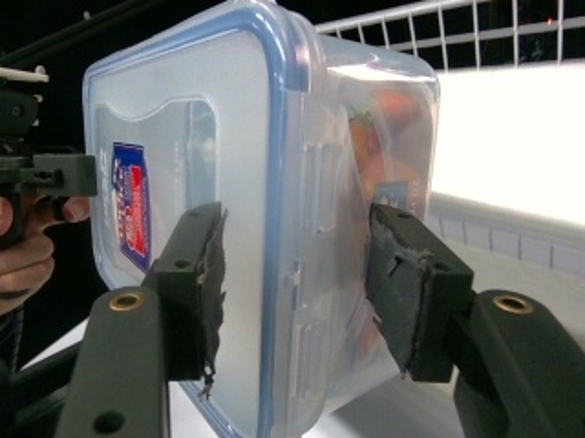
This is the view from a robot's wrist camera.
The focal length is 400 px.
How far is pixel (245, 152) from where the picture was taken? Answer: around 0.094 m
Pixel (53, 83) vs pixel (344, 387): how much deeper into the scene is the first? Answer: around 0.843 m
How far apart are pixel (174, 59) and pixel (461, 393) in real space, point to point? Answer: around 0.128 m
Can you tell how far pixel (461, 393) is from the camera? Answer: around 0.074 m
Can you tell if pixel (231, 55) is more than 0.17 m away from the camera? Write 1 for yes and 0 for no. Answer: 0
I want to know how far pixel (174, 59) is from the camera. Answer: around 0.135 m
